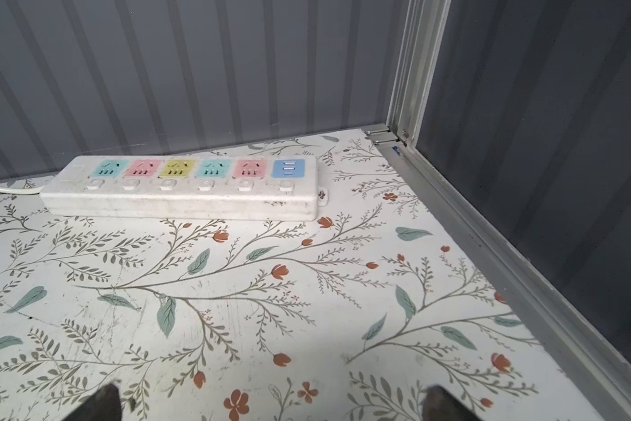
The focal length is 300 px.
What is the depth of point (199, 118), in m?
0.45
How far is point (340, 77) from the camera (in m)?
0.44
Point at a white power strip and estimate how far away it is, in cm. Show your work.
Location: (145, 187)
Opposite edges: (43, 188), (318, 188)
Size in pixels = 318 − 43 = 275 px
True size ≈ 29.7 cm
Distance = focal length × true size / size in pixels = 300 × 29.7 / 275 = 32.4 cm
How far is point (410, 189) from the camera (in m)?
0.34
